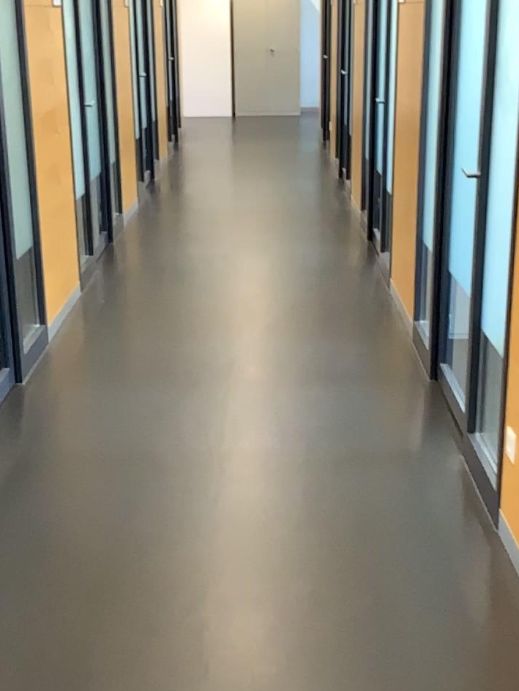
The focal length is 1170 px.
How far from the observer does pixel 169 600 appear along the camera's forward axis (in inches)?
126

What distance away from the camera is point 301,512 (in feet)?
12.4

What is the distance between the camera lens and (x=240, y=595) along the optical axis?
323 centimetres

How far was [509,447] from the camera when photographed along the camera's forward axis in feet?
11.0

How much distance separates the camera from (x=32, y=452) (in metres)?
4.30

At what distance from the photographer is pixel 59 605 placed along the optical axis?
10.4 ft

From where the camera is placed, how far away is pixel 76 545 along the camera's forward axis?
11.6 feet
